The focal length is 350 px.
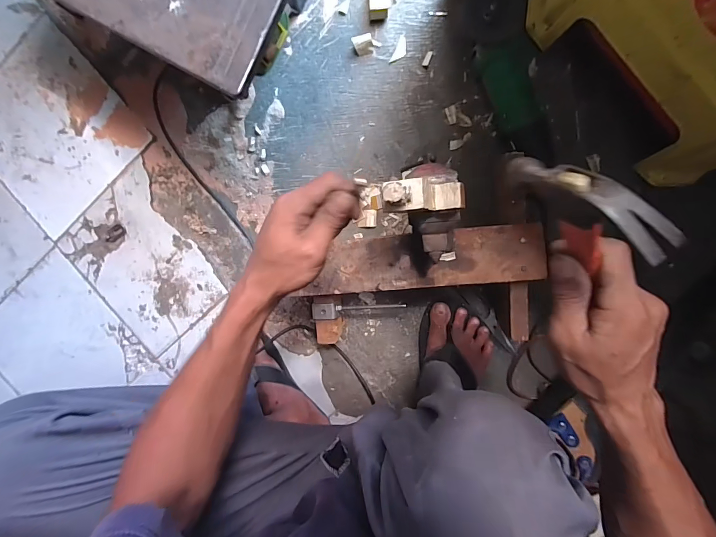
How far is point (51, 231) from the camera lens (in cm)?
68.3

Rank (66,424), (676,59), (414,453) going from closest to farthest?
(414,453) → (66,424) → (676,59)

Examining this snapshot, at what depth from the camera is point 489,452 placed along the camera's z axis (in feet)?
0.710

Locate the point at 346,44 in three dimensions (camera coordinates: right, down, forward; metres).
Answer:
(-0.019, -0.370, 0.583)

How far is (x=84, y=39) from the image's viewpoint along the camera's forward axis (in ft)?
2.106

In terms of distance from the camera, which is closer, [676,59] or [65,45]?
[676,59]

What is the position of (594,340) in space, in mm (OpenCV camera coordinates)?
(170, 52, 252)

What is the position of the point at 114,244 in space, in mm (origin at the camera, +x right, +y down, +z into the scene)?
(-458, -45, 672)

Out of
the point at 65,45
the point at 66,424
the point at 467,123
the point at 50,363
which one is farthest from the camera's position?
the point at 50,363

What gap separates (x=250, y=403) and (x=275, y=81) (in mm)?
527

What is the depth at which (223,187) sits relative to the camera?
25.41 inches

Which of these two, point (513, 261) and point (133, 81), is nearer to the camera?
point (513, 261)

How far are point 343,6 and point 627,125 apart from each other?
0.489 metres

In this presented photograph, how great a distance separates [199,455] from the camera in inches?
12.28

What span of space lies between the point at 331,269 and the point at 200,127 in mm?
366

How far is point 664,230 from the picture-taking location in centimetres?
19.2

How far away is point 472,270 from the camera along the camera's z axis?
19.77 inches

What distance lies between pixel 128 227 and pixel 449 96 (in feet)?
2.027

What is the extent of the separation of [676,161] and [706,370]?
34.5cm

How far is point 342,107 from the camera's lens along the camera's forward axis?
59.9cm

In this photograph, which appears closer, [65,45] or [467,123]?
[467,123]

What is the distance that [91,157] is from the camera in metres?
0.655

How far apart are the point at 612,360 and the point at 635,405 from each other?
0.049 meters
